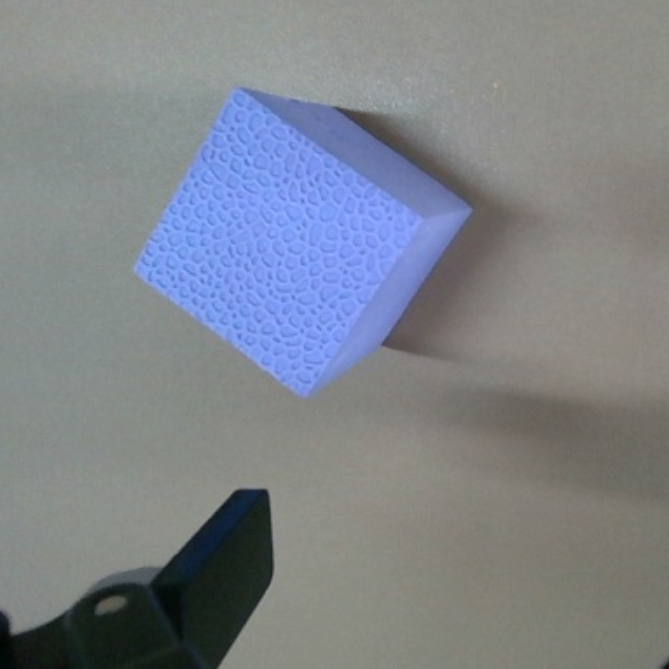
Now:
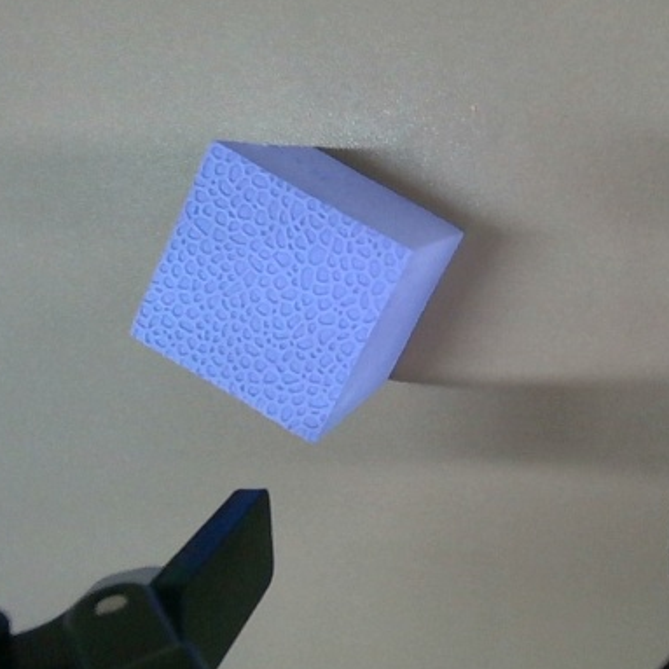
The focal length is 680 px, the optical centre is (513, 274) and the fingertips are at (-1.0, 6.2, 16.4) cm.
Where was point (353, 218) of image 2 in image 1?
[368, 179]
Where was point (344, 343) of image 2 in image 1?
[346, 302]
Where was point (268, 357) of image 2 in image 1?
[268, 308]
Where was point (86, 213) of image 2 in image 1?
[97, 148]
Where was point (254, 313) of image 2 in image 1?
[259, 263]
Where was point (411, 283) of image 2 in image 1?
[417, 251]
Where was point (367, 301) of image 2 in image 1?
[373, 263]
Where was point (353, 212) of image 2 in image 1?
[368, 174]
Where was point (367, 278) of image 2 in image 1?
[375, 241]
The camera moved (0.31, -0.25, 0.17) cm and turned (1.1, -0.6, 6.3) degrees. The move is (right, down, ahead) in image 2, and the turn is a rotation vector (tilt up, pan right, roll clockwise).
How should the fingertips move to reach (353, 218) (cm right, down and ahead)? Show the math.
In image 1: (368, 179)
Lens distortion: small
Corrected for the turn = (368, 179) rotated by (-1.1, 0.6, -6.3) degrees = (367, 208)
Disparity in x = 367 − 353 = 14 px
Pixels from centre = 367 − 513 = -146 px
Depth = (focal length × move right − pixels from centre × move ahead) / disparity = (680 × 0.31 − (-146) × 0.17) / 14 = (210.8 − (-24.82)) / 14 = 235.62 / 14 = 16.8 cm
Right of the camera = (x − centre x) × depth / focal length = (353 − 513) × 16.8 / 680 = -4.0 cm
Down from the camera = (y − centre y) × depth / focal length = (218 − 274) × 16.8 / 680 = -1.4 cm
From the fingertips = (right, down, depth) − fingertips = (-4.0, -1.4, 16.8) − (-1.0, 6.2, 16.4) = (-3.0, -7.6, 0.4) cm
Would closing now pinch that exact spot? no
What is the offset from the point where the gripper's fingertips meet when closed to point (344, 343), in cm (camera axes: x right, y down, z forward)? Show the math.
In image 1: (346, 302)
Lens distortion: small
Corrected for the turn = (346, 302) rotated by (-1.1, 0.6, -6.3) degrees = (358, 333)
Disparity in x = 358 − 344 = 14 px
Pixels from centre = 358 − 513 = -155 px
Depth = (focal length × move right − pixels from centre × move ahead) / disparity = (680 × 0.31 − (-155) × 0.17) / 14 = (210.8 − (-26.35)) / 14 = 237.15 / 14 = 16.9 cm
Right of the camera = (x − centre x) × depth / focal length = (344 − 513) × 16.9 / 680 = -4.2 cm
Down from the camera = (y − centre y) × depth / focal length = (343 − 274) × 16.9 / 680 = 1.7 cm
From the fingertips = (right, down, depth) − fingertips = (-4.2, 1.7, 16.9) − (-1.0, 6.2, 16.4) = (-3.2, -4.5, 0.5) cm
Would closing now pinch that exact spot? no
